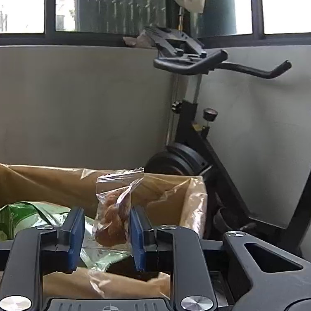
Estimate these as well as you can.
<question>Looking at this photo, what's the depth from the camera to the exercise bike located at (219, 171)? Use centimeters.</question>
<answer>108.7 cm</answer>
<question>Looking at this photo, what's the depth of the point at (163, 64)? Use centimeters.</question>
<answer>94.0 cm</answer>
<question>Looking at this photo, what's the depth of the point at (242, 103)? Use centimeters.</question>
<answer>130.5 cm</answer>
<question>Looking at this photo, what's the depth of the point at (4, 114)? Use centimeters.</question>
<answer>111.4 cm</answer>
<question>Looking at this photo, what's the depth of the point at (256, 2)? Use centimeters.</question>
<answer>127.8 cm</answer>
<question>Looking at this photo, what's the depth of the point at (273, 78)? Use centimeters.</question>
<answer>115.0 cm</answer>
